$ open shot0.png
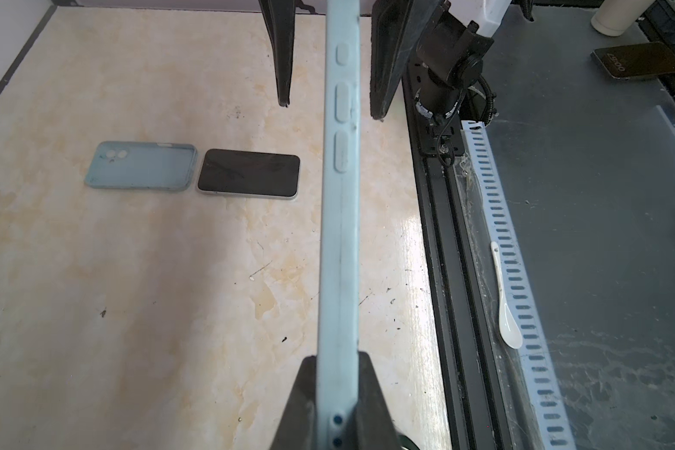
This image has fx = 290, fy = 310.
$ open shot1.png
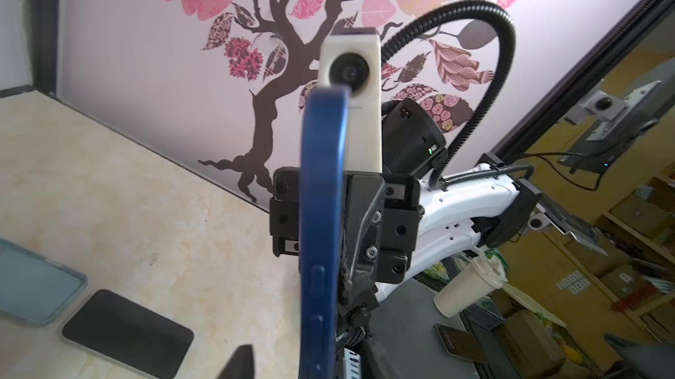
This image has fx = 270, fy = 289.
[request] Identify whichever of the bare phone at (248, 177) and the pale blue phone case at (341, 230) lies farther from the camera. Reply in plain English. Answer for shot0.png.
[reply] That's the bare phone.
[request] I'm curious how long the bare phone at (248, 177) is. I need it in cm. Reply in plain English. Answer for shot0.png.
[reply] It measures roughly 14.7cm.
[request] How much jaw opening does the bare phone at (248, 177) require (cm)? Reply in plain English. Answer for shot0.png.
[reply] 6.7cm or so.
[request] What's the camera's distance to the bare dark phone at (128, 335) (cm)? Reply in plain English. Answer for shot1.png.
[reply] It's 35.8cm away.
